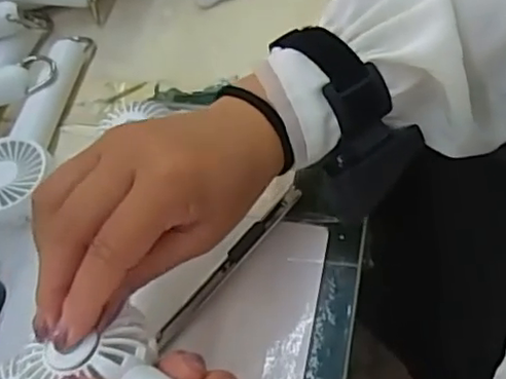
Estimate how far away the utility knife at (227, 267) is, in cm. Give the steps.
Edges: (298, 188), (156, 346)
Actual span parallel to the image plane: about 12.8 cm
Span in pixels = sqrt((298 - 156)^2 + (346 - 188)^2) = 212 px
Focal length: about 630 px
Depth = focal length * actual span / span in pixels = 630 * 12.8 / 212 = 38.0 cm
